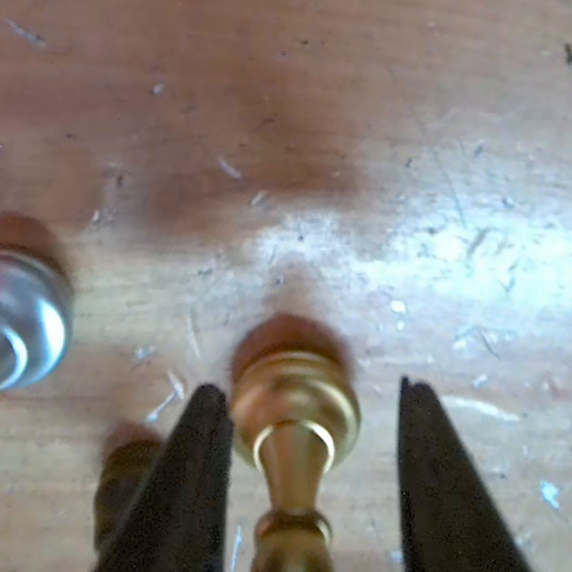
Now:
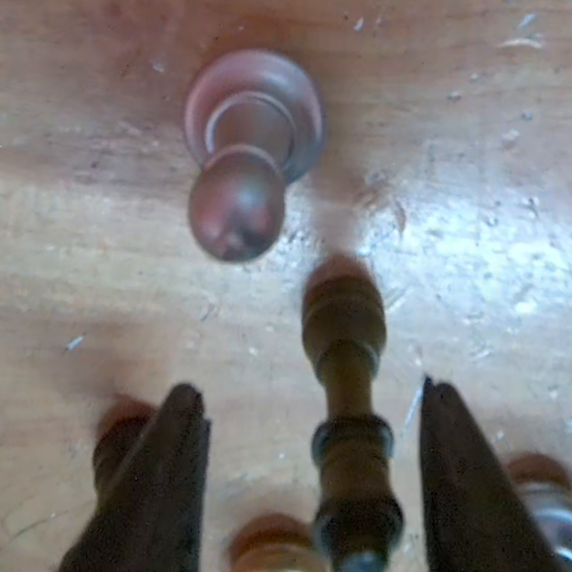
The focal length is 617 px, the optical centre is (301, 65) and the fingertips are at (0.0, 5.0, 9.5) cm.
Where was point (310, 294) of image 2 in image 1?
[105, 462]
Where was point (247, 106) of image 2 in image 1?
out of view
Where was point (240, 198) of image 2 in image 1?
out of view
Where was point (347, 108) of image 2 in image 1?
[104, 291]
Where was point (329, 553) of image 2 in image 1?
out of view
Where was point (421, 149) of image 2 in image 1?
[184, 321]
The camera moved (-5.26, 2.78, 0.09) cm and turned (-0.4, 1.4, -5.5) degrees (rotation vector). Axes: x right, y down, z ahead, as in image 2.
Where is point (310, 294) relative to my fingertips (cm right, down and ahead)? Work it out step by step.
In image 1: (105, 462)
Lens distortion: small
Without the rotation = (105, 462) rotated by (0.4, -1.4, 5.5) degrees = (52, 438)
Disparity in x = 52 - 310 = -258 px
Pixels from centre = 52 - 301 = -249 px
Depth = (focal length * move right - pixels from centre * move ahead) / disparity = (617 * (-5.26) - (-249) * 0.09) / (-258) = (-3245.42 - (-22.41)) / (-258) = -3223.01 / (-258) = 12.5 cm
Right of the camera ≈ 0.2 cm
Down from the camera ≈ 4.4 cm
From the fingertips = (right, down, depth) - fingertips = (0.2, 4.4, 12.5) - (0.0, 5.0, 9.5) = (0.2, -0.6, 3.0) cm
Between the fingers? no
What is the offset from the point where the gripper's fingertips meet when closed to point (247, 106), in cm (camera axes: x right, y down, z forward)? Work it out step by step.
In image 1: out of view, so can't triangulate
Depth ≈ 9.9 cm
Right of the camera = (x - centre x) * depth / focal length = (247 - 301) * 9.9 / 617 = -0.9 cm
Down from the camera = (y - centre y) * depth / focal length = (106 - 65) * 9.9 / 617 = 0.7 cm
From the fingertips = (right, down, depth) - fingertips = (-0.9, 0.7, 9.9) - (0.0, 5.0, 9.5) = (-0.9, -4.3, 0.4) cm
Between the fingers? no
